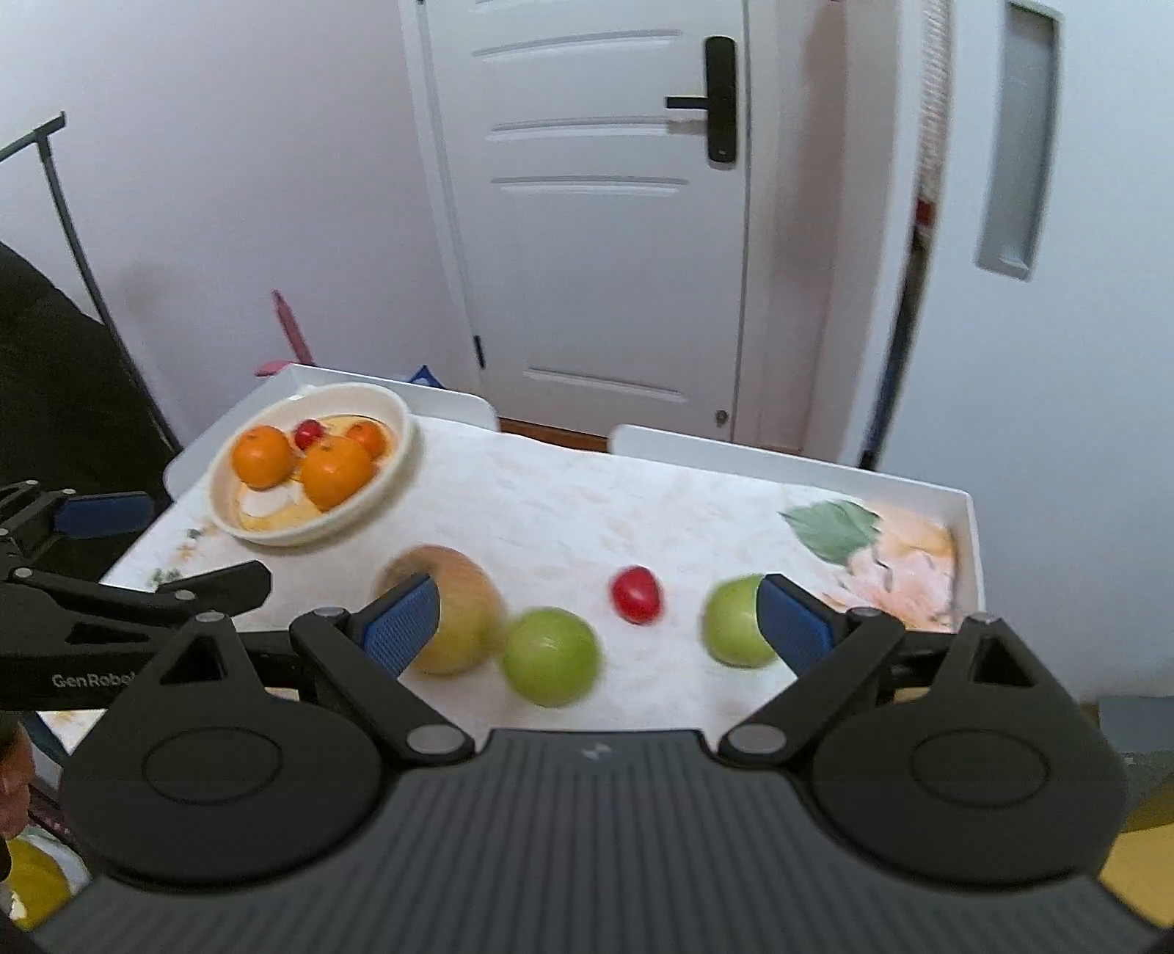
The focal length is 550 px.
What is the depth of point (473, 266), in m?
1.40
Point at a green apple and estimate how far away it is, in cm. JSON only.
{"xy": [731, 634], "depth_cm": 26.7}
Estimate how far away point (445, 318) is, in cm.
149.6
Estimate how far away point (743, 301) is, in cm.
118.5
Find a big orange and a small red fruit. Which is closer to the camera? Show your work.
Big orange: at (336, 465), depth ≈ 37.4 cm
Small red fruit: at (633, 588), depth ≈ 30.9 cm
Comparison: 30.9 < 37.4
Closer to the camera: small red fruit
